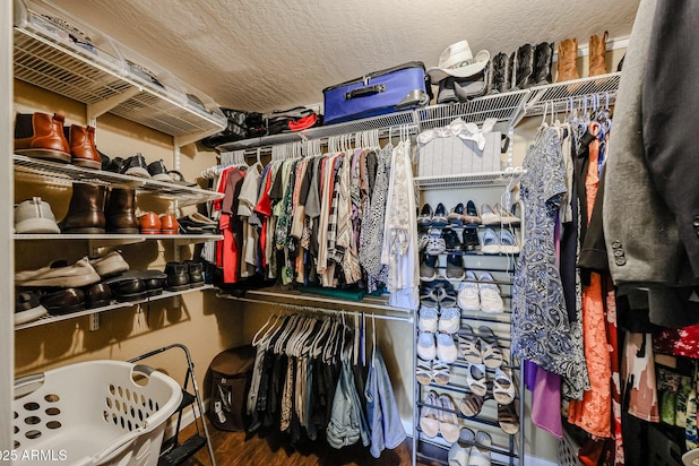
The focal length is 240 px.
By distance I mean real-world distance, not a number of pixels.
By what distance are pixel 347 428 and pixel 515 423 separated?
82 cm

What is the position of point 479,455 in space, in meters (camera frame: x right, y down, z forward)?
(0.67, 1.15, 1.25)

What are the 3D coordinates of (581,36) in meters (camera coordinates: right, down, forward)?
(1.18, -1.00, 1.27)

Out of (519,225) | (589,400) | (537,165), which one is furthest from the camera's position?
(519,225)

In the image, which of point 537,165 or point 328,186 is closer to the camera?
point 537,165

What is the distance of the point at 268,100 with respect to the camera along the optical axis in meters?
1.86

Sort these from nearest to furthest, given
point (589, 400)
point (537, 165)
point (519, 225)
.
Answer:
point (589, 400)
point (537, 165)
point (519, 225)

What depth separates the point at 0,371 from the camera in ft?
1.13

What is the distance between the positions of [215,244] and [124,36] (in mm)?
1183

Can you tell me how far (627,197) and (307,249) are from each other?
119cm

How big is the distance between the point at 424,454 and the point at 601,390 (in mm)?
1054

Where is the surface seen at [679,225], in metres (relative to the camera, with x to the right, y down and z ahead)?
(0.49, -0.01, 0.37)

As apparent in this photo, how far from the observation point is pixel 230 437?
1.54 m

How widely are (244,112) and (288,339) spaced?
160 centimetres

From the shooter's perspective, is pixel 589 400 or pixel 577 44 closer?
pixel 589 400

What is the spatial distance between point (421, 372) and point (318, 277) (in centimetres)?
75

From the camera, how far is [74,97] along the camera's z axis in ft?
3.81

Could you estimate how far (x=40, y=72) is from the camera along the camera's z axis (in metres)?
0.98

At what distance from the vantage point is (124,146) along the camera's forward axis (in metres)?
1.39

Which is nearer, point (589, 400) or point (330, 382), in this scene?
point (589, 400)

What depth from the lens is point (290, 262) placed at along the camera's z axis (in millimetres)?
1438

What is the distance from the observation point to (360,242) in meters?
1.29

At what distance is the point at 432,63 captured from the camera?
1.51 m
